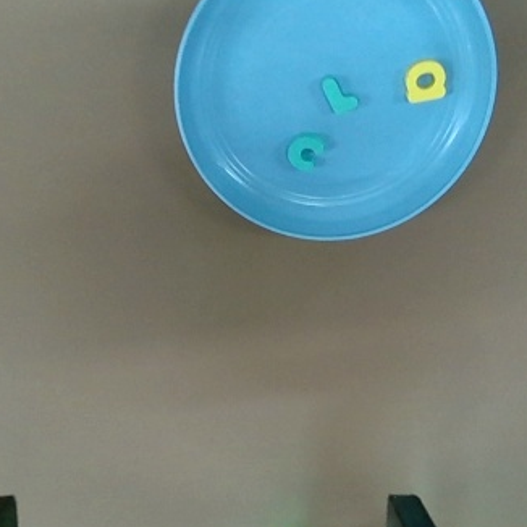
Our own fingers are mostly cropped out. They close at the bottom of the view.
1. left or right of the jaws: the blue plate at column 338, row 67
Right, that's it.
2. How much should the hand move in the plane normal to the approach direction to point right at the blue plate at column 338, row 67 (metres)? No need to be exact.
Shift 0.07 metres to the right and 0.17 metres up.
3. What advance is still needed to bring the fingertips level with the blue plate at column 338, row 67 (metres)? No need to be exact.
About 0.24 metres, forward only.
